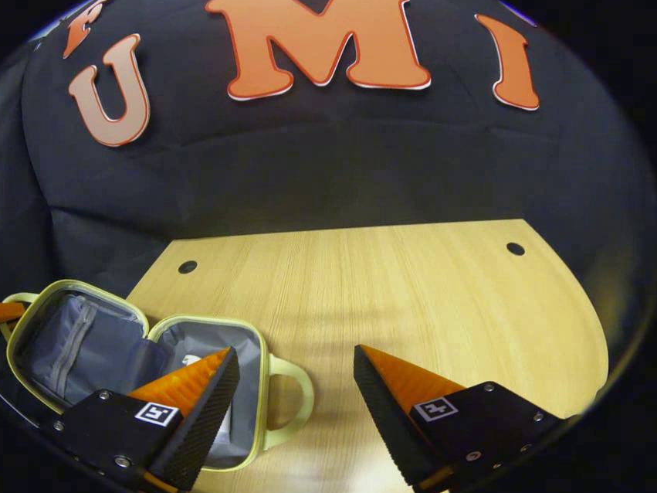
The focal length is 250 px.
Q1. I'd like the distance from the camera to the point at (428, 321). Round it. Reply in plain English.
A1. 16 inches.

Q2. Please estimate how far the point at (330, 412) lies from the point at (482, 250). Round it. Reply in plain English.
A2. I get 21 inches.

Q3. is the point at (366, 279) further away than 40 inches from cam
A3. no

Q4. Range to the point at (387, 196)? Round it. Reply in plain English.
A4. The camera is 22 inches from the point at (387, 196).

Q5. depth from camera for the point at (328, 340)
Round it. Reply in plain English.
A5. Around 16 inches.

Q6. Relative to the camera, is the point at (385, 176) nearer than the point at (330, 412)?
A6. no

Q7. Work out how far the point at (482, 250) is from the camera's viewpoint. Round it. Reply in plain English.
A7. Estimated at 22 inches.

